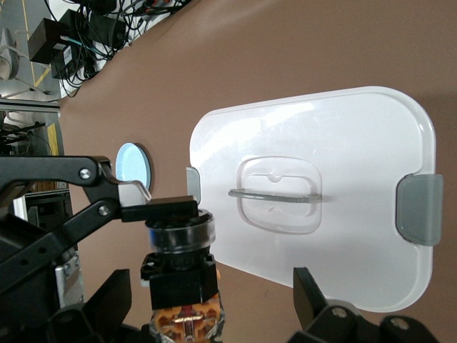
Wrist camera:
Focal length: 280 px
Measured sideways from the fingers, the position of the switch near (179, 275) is 12 mm left.
